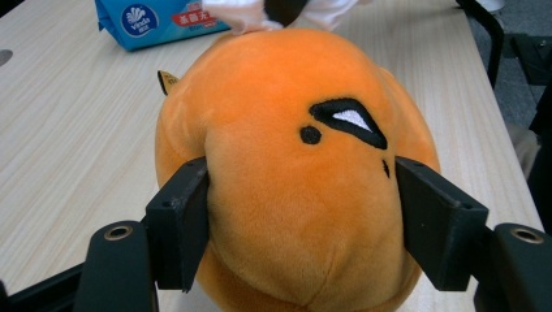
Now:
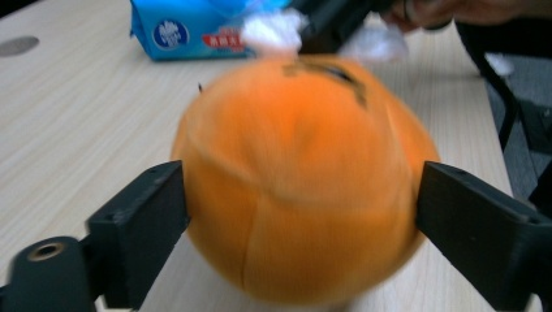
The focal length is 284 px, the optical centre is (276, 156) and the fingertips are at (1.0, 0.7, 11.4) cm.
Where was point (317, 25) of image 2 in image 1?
out of view
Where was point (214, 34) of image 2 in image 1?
[182, 12]
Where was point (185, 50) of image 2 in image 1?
[157, 33]
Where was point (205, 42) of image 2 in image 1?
[175, 21]
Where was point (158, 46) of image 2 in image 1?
[129, 35]
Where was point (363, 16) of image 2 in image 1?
out of view
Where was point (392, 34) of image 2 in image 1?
out of view
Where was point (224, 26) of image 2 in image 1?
[191, 2]
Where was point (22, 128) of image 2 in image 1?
[13, 138]
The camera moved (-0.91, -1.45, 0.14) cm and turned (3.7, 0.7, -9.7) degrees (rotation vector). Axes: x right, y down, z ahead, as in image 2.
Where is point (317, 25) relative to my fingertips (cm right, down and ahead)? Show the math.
Match in image 1: out of view, so can't triangulate
Depth by eye: about 12.6 cm
Right of the camera = (x - centre x) * depth / focal length = (317 - 276) * 12.6 / 284 = 1.8 cm
Down from the camera = (y - centre y) * depth / focal length = (25 - 156) * 12.6 / 284 = -5.8 cm
From the fingertips = (right, down, depth) - fingertips = (1.8, -5.8, 12.6) - (1.0, 0.7, 11.4) = (0.8, -6.5, 1.2) cm
Would the fingertips close on that exact spot? no
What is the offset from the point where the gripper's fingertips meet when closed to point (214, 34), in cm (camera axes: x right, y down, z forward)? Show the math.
Match in image 1: (182, 12)
Lens distortion: small
Corrected for the turn = (182, 12) rotated by (-3.7, -0.7, 9.7) degrees = (205, 20)
Disparity in y = 20 - 34 = -14 px
Pixels from centre = 20 - 156 = -136 px
Depth = (focal length * move down - pixels from centre * move ahead) / disparity = (284 * (-1.45) - (-136) * 0.14) / (-14) = (-411.8 - (-19.04)) / (-14) = -392.76 / (-14) = 28.1 cm
Right of the camera = (x - centre x) * depth / focal length = (214 - 276) * 28.1 / 284 = -6.1 cm
Down from the camera = (y - centre y) * depth / focal length = (34 - 156) * 28.1 / 284 = -12.1 cm
From the fingertips = (right, down, depth) - fingertips = (-6.1, -12.1, 28.1) - (1.0, 0.7, 11.4) = (-7.1, -12.8, 16.7) cm
Would the fingertips close on that exact spot? no
